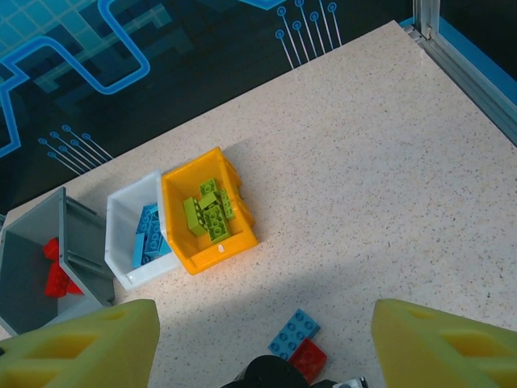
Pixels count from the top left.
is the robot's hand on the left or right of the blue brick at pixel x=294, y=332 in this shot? left
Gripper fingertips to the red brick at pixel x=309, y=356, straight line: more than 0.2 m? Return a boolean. true
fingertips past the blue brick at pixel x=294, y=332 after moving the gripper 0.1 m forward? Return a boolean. false
